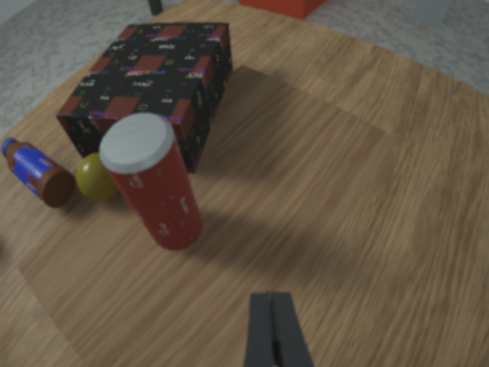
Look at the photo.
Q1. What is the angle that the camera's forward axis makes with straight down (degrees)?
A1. 34

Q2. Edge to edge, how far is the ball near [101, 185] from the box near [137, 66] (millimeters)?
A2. 11

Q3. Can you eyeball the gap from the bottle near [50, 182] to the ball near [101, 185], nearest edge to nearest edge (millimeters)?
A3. 15

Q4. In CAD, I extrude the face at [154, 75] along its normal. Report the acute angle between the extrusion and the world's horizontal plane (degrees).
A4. 90

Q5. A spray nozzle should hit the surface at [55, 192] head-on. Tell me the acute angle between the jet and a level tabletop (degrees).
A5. 0

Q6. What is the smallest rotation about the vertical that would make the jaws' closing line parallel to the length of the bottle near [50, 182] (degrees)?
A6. 31

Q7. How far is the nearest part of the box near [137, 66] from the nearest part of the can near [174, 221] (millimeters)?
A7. 39

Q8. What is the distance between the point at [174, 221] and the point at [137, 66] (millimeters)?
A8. 201

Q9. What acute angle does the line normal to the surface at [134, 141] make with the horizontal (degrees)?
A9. 90

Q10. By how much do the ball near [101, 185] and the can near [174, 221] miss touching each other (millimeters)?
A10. 48

